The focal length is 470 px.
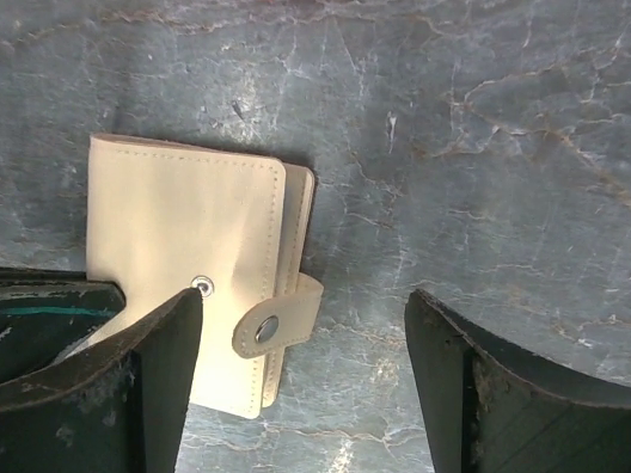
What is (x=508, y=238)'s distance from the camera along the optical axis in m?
0.170

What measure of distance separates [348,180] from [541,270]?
0.078 metres

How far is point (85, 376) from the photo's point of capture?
8.1cm

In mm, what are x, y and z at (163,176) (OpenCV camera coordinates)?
(-53, -21, 162)

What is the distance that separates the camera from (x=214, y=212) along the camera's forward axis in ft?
0.534

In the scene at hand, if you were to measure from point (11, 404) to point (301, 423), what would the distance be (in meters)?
0.154

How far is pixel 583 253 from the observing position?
0.167m

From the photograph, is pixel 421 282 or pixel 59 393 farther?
pixel 421 282

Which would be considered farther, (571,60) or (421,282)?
(421,282)

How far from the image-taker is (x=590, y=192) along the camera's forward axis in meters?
0.162

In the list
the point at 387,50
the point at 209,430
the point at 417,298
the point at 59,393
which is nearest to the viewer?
the point at 59,393

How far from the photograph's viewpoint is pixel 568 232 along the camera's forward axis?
0.166 meters

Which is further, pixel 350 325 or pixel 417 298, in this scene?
pixel 350 325

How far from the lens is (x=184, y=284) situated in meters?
0.173

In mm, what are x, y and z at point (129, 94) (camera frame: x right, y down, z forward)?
(-71, -54, 177)

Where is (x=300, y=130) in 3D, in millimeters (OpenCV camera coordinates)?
(-5, -38, 171)

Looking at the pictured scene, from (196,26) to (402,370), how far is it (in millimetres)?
153

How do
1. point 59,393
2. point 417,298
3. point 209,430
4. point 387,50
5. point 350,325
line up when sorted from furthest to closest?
1. point 209,430
2. point 350,325
3. point 387,50
4. point 417,298
5. point 59,393

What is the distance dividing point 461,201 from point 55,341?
0.501 feet

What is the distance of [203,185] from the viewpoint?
16.1 cm

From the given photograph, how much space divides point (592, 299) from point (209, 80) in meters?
0.161

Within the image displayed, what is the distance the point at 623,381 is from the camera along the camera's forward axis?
0.579 ft

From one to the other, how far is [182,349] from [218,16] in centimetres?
11.6
